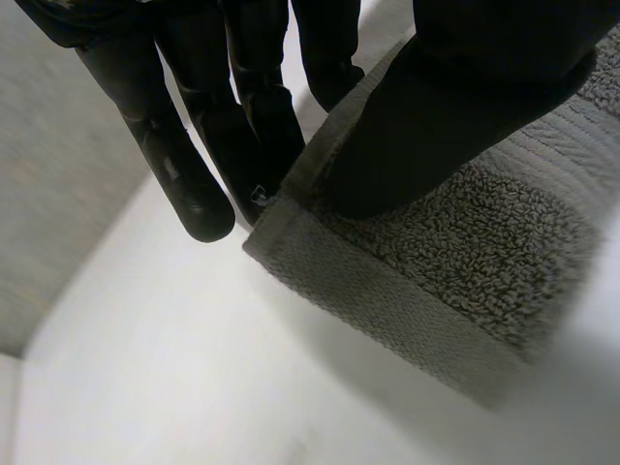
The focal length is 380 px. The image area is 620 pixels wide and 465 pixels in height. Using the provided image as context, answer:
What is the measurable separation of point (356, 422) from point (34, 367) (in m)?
0.55

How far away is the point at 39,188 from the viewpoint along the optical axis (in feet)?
1.86

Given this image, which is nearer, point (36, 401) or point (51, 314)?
point (36, 401)

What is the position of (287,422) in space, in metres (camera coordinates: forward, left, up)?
(0.192, 0.012, -0.095)

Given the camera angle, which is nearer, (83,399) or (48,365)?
(83,399)

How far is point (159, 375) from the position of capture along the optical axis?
0.30 meters

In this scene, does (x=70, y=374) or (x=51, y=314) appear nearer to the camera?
(x=70, y=374)

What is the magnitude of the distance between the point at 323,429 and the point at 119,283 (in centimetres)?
38.8

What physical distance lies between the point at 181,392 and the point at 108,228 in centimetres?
45.9

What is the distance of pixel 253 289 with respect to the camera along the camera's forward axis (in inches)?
11.00

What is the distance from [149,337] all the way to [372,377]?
0.809ft

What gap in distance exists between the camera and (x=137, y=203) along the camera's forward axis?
0.61 metres

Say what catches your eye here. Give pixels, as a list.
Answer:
- towel (465, 263)

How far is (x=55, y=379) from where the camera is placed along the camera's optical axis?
0.45 metres

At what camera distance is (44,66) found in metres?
0.54

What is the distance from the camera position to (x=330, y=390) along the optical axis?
7.28 inches

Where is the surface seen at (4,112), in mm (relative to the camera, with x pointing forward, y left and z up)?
(524, 426, 171)

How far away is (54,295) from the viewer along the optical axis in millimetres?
615
